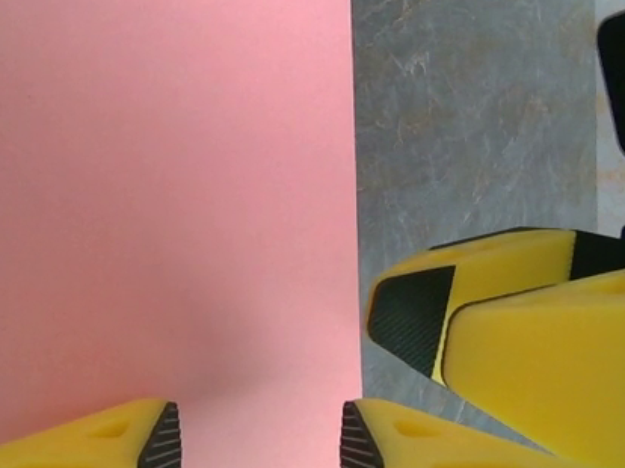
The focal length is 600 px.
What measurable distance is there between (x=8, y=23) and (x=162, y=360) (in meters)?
0.06

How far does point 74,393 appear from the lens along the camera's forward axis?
3.74 inches

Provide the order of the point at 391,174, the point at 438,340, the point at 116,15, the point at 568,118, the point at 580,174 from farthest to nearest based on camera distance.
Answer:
the point at 580,174 > the point at 568,118 > the point at 391,174 > the point at 438,340 > the point at 116,15

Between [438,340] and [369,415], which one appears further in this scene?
[438,340]

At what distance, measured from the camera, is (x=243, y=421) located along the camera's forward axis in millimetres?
116

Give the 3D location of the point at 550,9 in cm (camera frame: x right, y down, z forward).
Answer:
(16.6, -15.8, 42.6)

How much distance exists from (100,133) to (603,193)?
0.62 metres

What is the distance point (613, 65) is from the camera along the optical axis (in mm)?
176

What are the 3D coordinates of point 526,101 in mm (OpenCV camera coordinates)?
(136, -85, 391)

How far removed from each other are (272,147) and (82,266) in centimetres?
4.2

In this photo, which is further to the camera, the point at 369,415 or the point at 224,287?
the point at 224,287

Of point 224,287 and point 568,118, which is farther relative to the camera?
point 568,118

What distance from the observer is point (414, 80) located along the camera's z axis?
0.27 metres

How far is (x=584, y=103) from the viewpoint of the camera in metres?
0.52

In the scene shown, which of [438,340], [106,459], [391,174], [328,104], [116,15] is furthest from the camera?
[391,174]

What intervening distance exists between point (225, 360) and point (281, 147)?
42 millimetres

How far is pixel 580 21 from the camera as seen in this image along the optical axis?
1.630 ft

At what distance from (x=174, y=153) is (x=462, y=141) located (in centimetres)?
23.7

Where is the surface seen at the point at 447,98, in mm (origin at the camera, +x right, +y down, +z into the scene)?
(65, -66, 295)

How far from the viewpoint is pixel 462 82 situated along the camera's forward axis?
1.014ft

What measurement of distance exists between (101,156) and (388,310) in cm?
8.2

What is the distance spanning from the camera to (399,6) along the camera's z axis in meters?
0.25

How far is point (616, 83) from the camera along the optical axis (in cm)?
17.7
